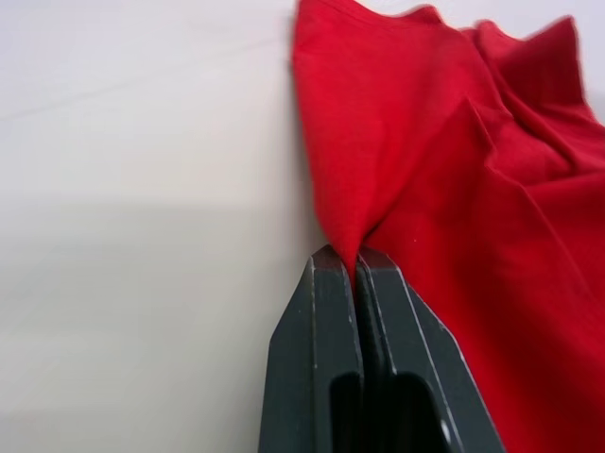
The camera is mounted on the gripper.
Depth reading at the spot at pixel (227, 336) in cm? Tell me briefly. 9.0 cm, roughly.
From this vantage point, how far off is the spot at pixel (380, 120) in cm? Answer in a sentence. It's 13.5 cm away.
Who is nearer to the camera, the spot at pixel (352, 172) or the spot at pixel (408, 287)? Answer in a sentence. That would be the spot at pixel (408, 287).
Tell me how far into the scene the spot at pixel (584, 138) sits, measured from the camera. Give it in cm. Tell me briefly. Around 16.3 cm.
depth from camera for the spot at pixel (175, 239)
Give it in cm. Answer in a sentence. It's about 10.9 cm away.
